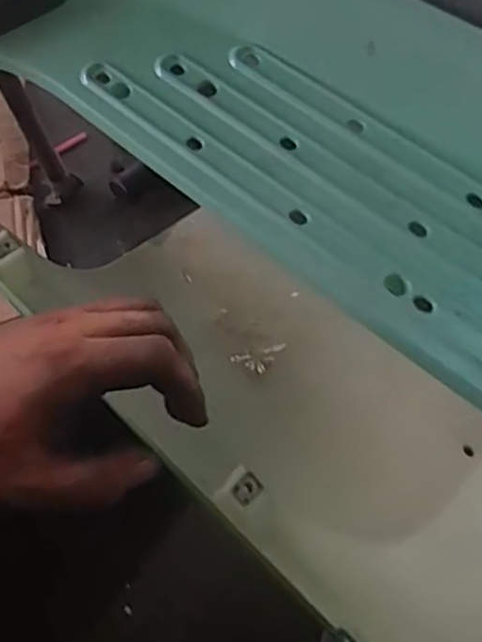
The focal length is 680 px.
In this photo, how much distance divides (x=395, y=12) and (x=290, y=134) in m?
0.092

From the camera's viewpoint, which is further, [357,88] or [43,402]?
[357,88]

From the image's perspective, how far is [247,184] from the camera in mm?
406

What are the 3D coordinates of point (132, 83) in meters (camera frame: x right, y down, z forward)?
(-0.069, -0.152, 0.418)

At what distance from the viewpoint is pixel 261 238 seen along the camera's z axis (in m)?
0.401

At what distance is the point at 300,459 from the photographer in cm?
50.1

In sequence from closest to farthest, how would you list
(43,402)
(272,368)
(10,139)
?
(43,402), (272,368), (10,139)

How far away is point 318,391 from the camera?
0.530 metres

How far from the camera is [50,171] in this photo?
0.744 m

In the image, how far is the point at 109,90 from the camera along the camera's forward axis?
41.6 cm

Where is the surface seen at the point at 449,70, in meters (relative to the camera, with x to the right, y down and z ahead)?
(0.119, -0.146, 0.402)

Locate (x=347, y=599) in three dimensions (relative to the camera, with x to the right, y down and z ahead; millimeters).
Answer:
(56, 155, 453)

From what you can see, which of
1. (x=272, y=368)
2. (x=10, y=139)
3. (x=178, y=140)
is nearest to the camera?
(x=178, y=140)

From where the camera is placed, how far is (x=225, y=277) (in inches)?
22.19

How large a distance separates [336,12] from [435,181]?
0.117 m

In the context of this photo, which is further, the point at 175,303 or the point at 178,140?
the point at 175,303

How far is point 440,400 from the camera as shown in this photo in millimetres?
558

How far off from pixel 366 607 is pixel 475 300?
0.192 metres

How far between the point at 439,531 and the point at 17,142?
0.590 meters

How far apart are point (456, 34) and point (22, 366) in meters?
0.298

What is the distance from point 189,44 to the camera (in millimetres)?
427

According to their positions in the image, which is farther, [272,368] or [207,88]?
[272,368]

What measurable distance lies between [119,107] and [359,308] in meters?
0.187
